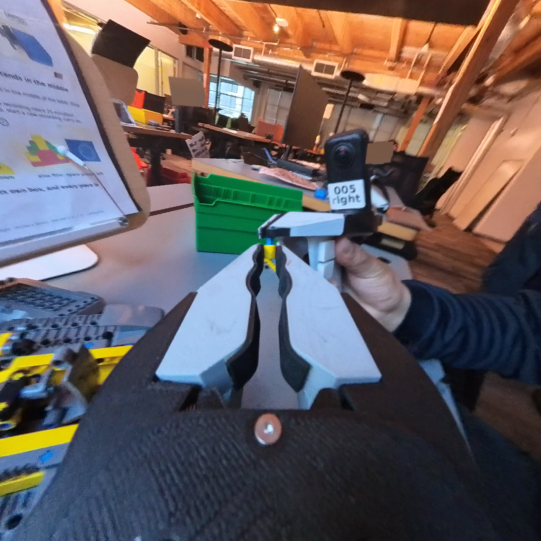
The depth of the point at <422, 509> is 0.04 meters.
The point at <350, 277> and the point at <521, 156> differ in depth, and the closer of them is the point at <350, 277>.
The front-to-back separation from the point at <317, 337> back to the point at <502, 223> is 4.17 meters.
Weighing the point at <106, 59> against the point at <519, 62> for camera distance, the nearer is the point at <106, 59>.
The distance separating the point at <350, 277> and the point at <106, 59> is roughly 2.01 meters.
